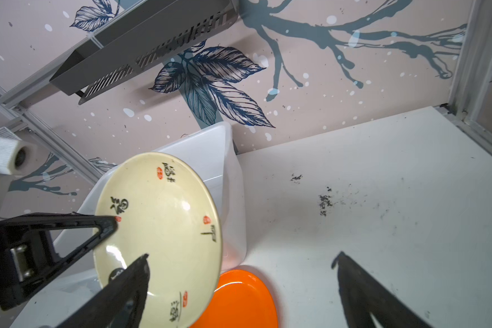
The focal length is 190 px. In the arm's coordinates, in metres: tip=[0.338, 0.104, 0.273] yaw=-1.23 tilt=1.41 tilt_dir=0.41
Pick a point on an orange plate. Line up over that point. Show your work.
Orange plate: at (242, 305)
Spot straight below the gripper: below the image
Error right in the image ~ -0.106 m
Error up in the image ~ 0.067 m
Image right, in the arm's axes = (cos(yaw), sin(yaw)) = (cos(-1.23), sin(-1.23)) = (0.334, -0.942)
Image up, in the arm's axes = (-sin(yaw), cos(yaw)) = (0.942, 0.334)
Move = error right * image right + error up * image up = -0.106 * (0.334, -0.942) + 0.067 * (0.942, 0.334) = (0.028, 0.122) m
New position = tip + move = (0.338, 0.104) + (0.028, 0.122) = (0.366, 0.226) m
Distance to move = sqrt(0.028**2 + 0.122**2) = 0.125 m
Lined up to begin with (within 0.02 m)? 0.125 >= 0.02, so no
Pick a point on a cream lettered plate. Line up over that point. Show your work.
Cream lettered plate: at (156, 195)
Spot straight below the gripper: below the image
Error right in the image ~ -0.097 m
Error up in the image ~ 0.086 m
Image right, in the arm's axes = (cos(yaw), sin(yaw)) = (cos(-1.23), sin(-1.23)) = (0.334, -0.942)
Image up, in the arm's axes = (-sin(yaw), cos(yaw)) = (0.942, 0.334)
Move = error right * image right + error up * image up = -0.097 * (0.334, -0.942) + 0.086 * (0.942, 0.334) = (0.049, 0.120) m
New position = tip + move = (0.338, 0.104) + (0.049, 0.120) = (0.387, 0.224) m
Distance to move = sqrt(0.049**2 + 0.120**2) = 0.130 m
Lined up to begin with (within 0.02 m)? 0.130 >= 0.02, so no
